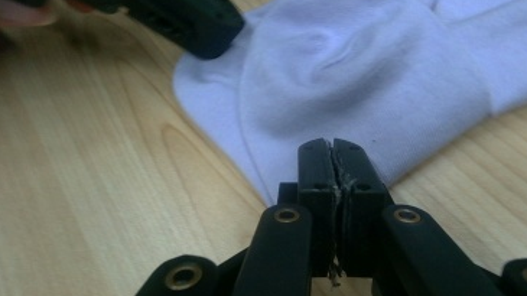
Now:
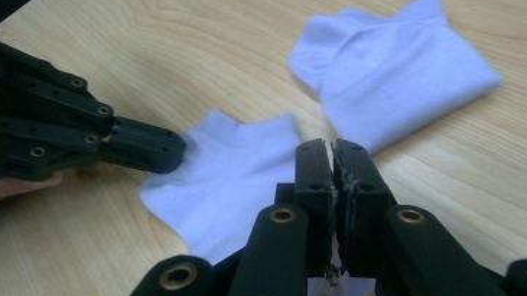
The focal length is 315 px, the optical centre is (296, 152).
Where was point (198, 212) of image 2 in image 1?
[237, 122]
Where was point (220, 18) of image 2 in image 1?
out of view
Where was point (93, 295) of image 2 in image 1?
[62, 210]
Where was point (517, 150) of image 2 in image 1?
out of view
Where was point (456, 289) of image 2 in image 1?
on the gripper
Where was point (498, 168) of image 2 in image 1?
out of view
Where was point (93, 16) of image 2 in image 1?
out of view
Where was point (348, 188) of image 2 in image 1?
on the gripper
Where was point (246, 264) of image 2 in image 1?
on the gripper
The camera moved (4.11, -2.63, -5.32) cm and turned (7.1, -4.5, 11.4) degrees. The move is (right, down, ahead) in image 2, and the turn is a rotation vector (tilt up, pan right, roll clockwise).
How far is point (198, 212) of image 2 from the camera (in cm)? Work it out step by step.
Same point in image 1: (237, 122)
Lens distortion: small
Corrected for the turn = (237, 122) rotated by (-7.1, 4.5, -11.4) degrees = (261, 171)
Shift in x = 261 - 198 = 63 px
Pixels from centre = 261 - 296 = -35 px
Depth = (focal length · move right - pixels from centre · move ahead) / shift = (315 · 4.11 - (-35) · (-5.32)) / 63 = (1294.65 - 186.2) / 63 = 1108.45 / 63 = 17.6 cm
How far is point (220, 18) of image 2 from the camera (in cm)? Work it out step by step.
Same point in image 1: out of view, so can't triangulate
Depth ≈ 26.2 cm
